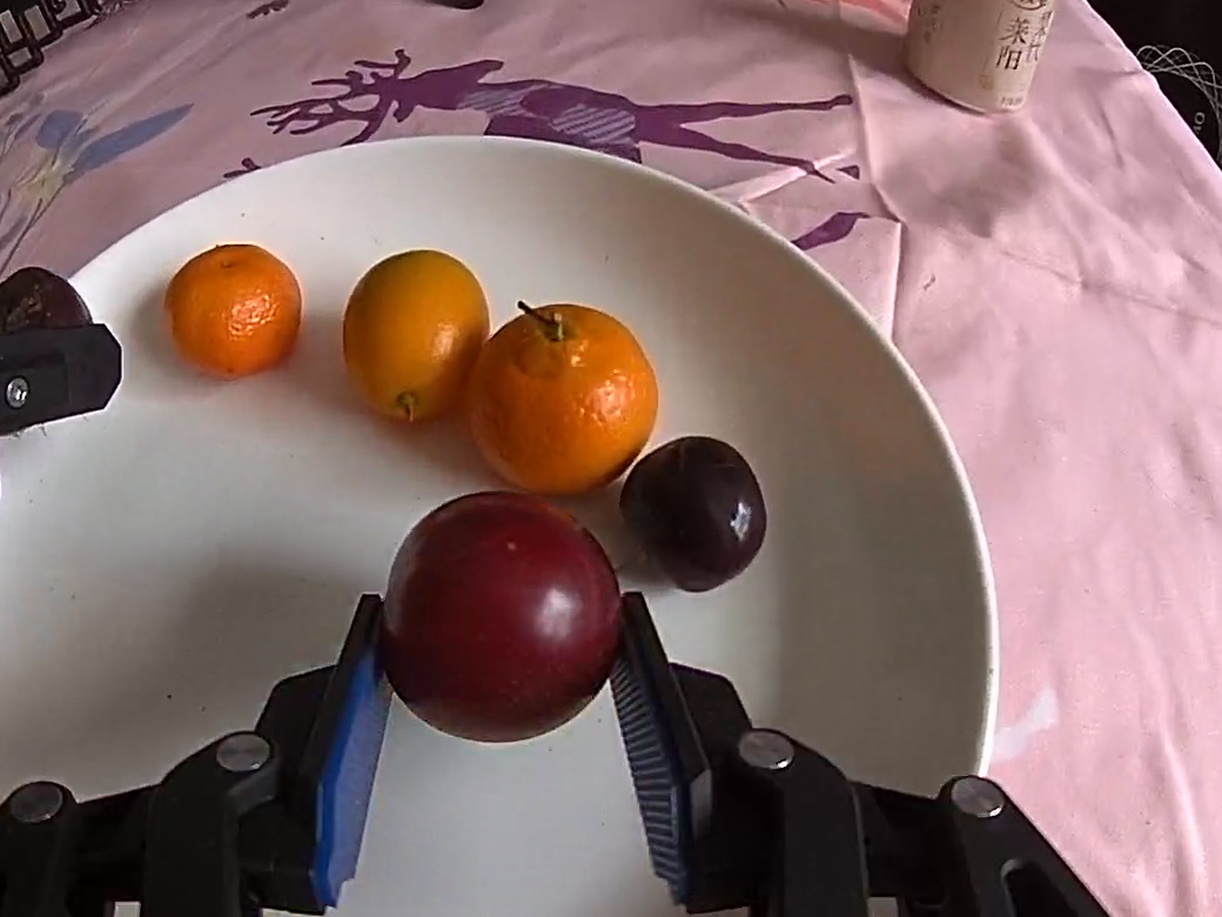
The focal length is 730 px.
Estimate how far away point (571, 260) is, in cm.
19.0
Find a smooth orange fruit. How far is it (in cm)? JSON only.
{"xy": [565, 400], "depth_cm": 14.0}
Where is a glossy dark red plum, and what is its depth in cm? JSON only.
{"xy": [501, 633], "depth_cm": 10.1}
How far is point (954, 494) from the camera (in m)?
0.124
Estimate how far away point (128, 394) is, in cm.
18.8
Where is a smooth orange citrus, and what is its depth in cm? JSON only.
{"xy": [415, 325], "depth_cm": 15.7}
